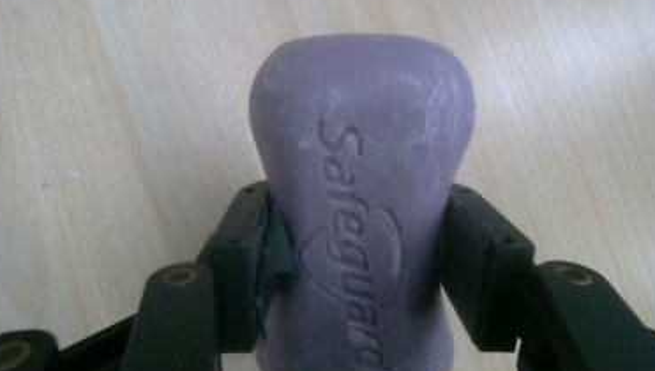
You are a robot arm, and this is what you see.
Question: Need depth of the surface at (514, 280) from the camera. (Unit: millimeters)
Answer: 70

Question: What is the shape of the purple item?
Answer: The purple item is an elongated bar with rounded corners and a narrowed middle.

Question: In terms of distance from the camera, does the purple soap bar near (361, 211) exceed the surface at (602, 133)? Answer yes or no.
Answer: no

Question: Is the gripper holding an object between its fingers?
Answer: Yes, the gripper is holding an object between its fingers.

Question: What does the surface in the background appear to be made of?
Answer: The surface appears to be made of light-coloured wood or a wood-effect material.

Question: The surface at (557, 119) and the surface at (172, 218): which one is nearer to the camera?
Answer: surface at (172, 218)

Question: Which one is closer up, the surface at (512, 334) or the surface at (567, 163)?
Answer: surface at (512, 334)

